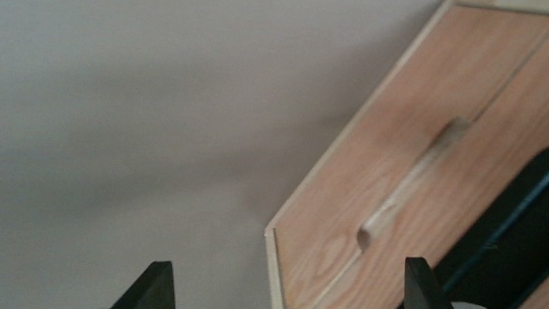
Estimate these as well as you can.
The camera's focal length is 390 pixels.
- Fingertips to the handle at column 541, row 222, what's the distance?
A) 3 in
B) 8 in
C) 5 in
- C) 5 in
